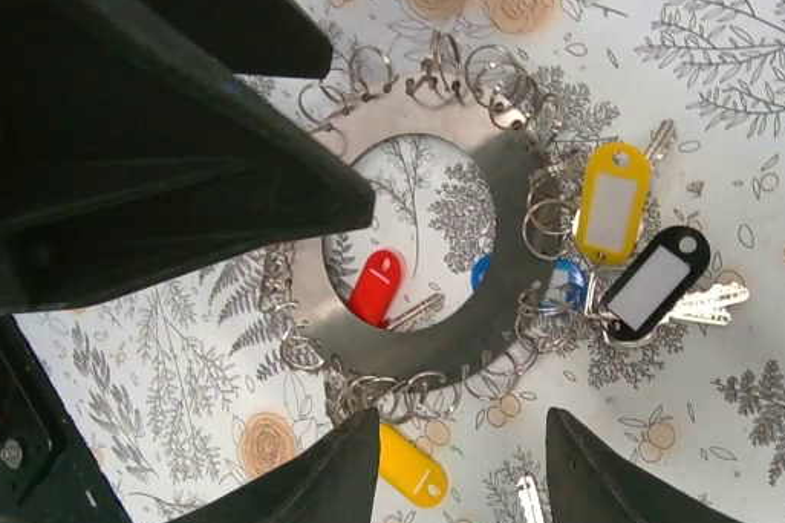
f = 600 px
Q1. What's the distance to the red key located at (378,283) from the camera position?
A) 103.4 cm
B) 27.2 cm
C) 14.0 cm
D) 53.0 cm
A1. B

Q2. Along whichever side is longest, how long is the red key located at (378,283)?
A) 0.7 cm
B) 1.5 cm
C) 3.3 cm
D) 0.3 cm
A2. C

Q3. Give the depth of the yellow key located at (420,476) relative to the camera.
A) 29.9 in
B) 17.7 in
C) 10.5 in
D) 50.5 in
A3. C

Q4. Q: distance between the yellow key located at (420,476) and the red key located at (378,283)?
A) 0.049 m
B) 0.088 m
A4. B

